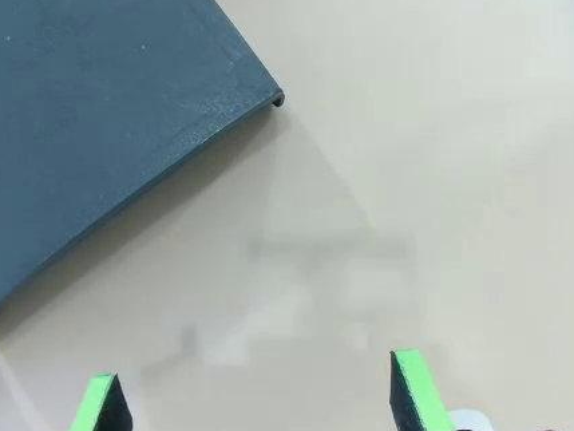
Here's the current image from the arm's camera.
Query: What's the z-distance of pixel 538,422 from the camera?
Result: around 22.2 cm
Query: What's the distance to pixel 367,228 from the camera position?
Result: around 24.5 cm
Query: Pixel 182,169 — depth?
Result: around 25.8 cm
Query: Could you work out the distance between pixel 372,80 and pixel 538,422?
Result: around 20.6 cm
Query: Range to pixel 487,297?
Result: around 23.4 cm
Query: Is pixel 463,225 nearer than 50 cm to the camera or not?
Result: yes
